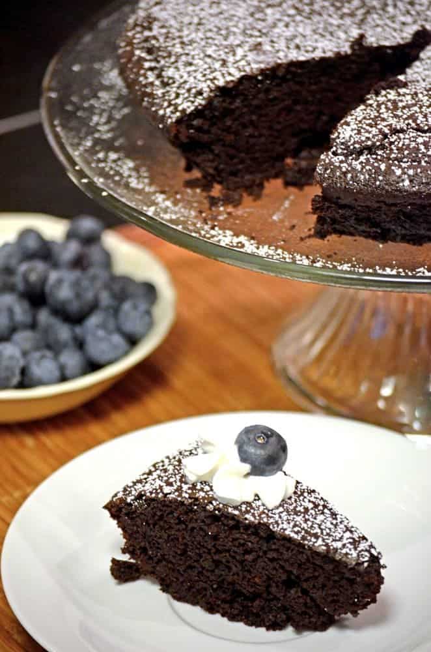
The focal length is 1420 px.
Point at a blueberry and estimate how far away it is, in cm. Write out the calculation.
Position in the image: (70, 294)
Opposite edges: (50, 272), (88, 313)
Span in the image = √((88 - 50)² + (313 - 272)²) = 56 px
True span ≈ 1.9 cm
Distance from the camera = focal length × true span / span in the image = 1420 × 1.9 / 56 = 48.2 cm
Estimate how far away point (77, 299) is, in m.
0.475
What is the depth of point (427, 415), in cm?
47.1
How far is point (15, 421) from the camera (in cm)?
46.8
